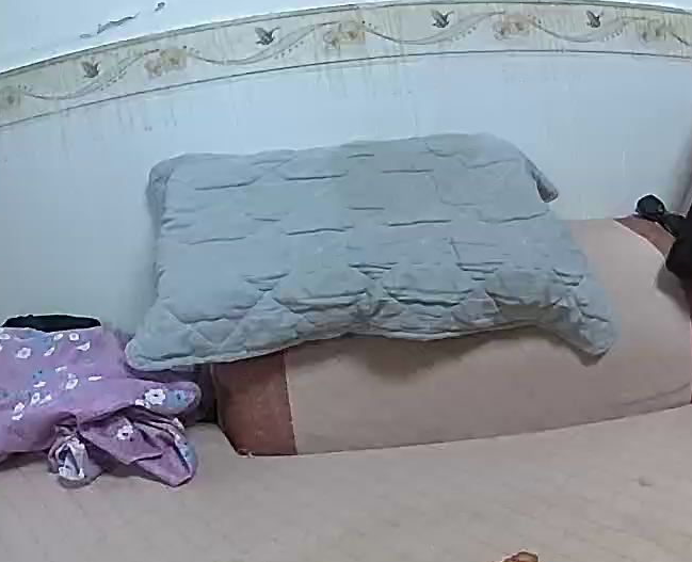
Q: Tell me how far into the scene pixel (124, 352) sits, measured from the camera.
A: Roughly 86.8 centimeters from the viewpoint.
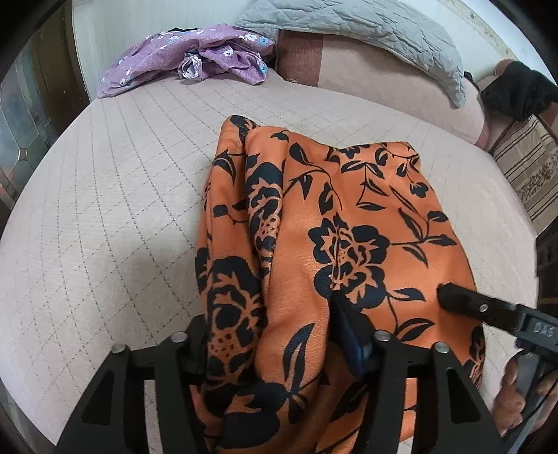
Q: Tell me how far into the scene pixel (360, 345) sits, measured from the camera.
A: Roughly 6.9 centimeters from the viewpoint.
